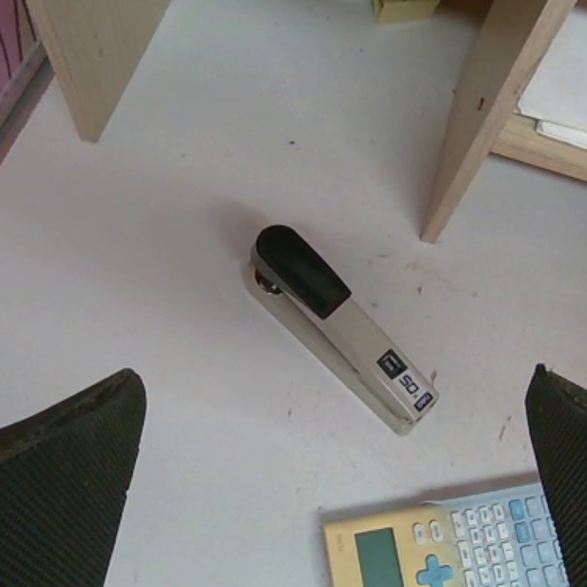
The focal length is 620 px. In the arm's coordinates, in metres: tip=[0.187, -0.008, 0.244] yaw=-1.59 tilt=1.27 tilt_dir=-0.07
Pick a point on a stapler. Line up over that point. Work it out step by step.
Stapler: pixel (342, 327)
Where the gripper would land: (280, 490)
Offset right in the picture ≈ 0.031 m
Offset up in the picture ≈ 0.088 m
Picture right, in the arm's axes = (cos(yaw), sin(yaw)) = (cos(-1.59), sin(-1.59)) = (-0.019, -1.000)
Picture up, in the arm's axes = (-sin(yaw), cos(yaw)) = (1.000, -0.019)
Move = offset right × picture right + offset up × picture up = 0.031 × (-0.019, -1.000) + 0.088 × (1.000, -0.019) = (0.087, -0.033) m
Target = tip + move = (0.187, -0.008) + (0.087, -0.033) = (0.274, -0.041) m
Distance to move = √(0.087² + (-0.033)²) = 0.093 m
Lined up before the move (within 0.02 m)? 0.093 ≥ 0.02, so no
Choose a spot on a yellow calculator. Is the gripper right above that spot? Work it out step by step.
Yellow calculator: pixel (451, 573)
Where the gripper would land: (280, 490)
Offset right in the picture ≈ 0.098 m
Offset up in the picture ≈ -0.047 m
Picture right, in the arm's axes = (cos(yaw), sin(yaw)) = (cos(-1.59), sin(-1.59)) = (-0.019, -1.000)
Picture up, in the arm's axes = (-sin(yaw), cos(yaw)) = (1.000, -0.019)
Move = offset right × picture right + offset up × picture up = 0.098 × (-0.019, -1.000) + (-0.047) × (1.000, -0.019) = (-0.049, -0.097) m
Target = tip + move = (0.187, -0.008) + (-0.049, -0.097) = (0.138, -0.105) m
Distance to move = √((-0.049)² + (-0.097)²) = 0.109 m
Lined up (within 0.02 m)? 0.109 ≥ 0.02, so no
